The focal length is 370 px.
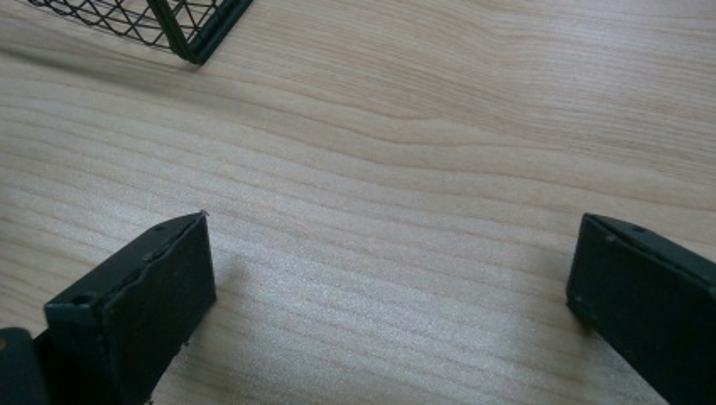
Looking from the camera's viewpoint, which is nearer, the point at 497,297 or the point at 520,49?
the point at 497,297

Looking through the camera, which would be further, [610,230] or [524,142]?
[524,142]

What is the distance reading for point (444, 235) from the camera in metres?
0.103

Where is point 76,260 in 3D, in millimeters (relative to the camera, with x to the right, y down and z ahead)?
(-78, 16, 101)

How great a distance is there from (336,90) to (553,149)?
74mm

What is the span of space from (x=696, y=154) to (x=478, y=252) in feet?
0.263

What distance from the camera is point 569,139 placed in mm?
118

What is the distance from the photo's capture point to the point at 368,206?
0.107 metres

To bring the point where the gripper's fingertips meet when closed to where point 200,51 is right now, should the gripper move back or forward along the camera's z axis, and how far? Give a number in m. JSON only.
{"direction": "forward", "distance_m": 0.021}

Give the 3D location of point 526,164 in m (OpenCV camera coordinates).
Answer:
(0.052, -0.012, 0.114)

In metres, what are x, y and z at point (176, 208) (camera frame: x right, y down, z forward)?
(-0.053, 0.002, 0.108)

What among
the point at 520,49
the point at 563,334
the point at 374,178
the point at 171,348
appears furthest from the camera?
the point at 520,49

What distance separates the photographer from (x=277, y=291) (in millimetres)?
97

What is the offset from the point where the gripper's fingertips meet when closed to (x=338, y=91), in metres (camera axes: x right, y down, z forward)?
(-0.015, -0.045, 0.015)

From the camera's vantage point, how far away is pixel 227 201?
0.357 feet

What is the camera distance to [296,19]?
0.145 metres

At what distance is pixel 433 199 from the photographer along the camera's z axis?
108mm

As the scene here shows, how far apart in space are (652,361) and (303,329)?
0.072 meters

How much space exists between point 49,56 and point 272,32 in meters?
0.084

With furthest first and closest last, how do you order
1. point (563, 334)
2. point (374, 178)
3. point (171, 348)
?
point (374, 178) > point (563, 334) > point (171, 348)

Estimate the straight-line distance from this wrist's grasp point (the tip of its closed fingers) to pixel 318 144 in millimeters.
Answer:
33

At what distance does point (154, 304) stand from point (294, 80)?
91 mm

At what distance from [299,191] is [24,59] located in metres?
0.121

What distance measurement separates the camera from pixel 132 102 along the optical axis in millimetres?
126

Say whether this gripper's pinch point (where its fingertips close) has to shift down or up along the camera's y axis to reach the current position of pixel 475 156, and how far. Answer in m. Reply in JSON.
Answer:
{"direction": "up", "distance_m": 0.021}

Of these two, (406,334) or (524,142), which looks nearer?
(406,334)

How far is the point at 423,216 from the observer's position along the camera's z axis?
0.106 metres
